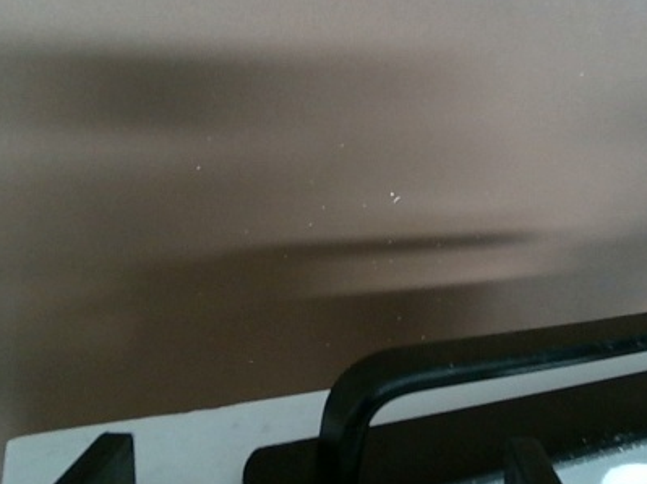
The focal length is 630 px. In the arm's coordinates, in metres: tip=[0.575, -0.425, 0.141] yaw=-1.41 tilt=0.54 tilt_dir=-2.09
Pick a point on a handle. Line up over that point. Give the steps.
Handle: at (391, 374)
Spot straight below the gripper: (202, 232)
Error right in the image ≈ 0.024 m
Error up in the image ≈ 0.010 m, ignoring height (the point only appears below the landing spot because of the viewpoint)
Image right, in the arm's axes = (cos(yaw), sin(yaw)) = (cos(-1.41), sin(-1.41)) = (0.160, -0.987)
Image up, in the arm's axes = (-sin(yaw), cos(yaw)) = (0.987, 0.160)
Move = error right · image right + error up · image up = 0.024 · (0.160, -0.987) + 0.010 · (0.987, 0.160) = (0.014, -0.022) m
Target = tip + move = (0.575, -0.425) + (0.014, -0.022) = (0.589, -0.447) m
Length of the move = √(0.014² + (-0.022)²) = 0.026 m
Lined up before the move (within 0.02 m)? 0.026 ≥ 0.02, so no
